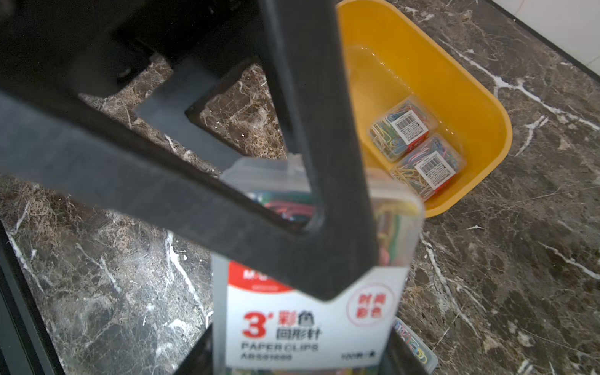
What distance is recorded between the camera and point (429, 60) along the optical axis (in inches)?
11.72

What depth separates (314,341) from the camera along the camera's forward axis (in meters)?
0.069

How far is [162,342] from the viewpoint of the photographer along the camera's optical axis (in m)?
0.275

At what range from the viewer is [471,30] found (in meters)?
0.370

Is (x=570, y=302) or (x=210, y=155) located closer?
(x=210, y=155)

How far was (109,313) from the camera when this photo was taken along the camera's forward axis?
0.285 meters

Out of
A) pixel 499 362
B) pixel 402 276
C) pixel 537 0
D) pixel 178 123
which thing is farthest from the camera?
pixel 537 0

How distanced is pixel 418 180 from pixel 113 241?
1.194ft

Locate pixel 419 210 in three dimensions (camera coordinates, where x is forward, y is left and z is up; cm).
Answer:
(6.2, -2.9, -0.5)

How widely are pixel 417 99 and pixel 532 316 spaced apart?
0.842 ft

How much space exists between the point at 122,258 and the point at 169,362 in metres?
0.122

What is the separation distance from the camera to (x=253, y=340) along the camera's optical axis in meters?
0.067

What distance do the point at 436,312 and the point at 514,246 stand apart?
0.116 m

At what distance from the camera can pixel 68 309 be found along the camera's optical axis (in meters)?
0.288

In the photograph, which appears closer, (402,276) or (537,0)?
(402,276)

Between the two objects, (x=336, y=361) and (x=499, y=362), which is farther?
(x=499, y=362)

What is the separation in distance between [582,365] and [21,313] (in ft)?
1.955

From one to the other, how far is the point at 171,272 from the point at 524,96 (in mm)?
491

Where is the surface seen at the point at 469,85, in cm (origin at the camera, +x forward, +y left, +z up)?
(27.4, -18.1, 10.2)

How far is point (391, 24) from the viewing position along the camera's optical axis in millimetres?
312

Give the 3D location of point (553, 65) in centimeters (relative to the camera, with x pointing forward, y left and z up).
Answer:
(34.9, -34.6, 15.5)

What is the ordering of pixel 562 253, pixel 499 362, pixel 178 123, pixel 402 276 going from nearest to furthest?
pixel 402 276 < pixel 178 123 < pixel 499 362 < pixel 562 253

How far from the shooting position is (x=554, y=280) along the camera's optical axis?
27.7 centimetres
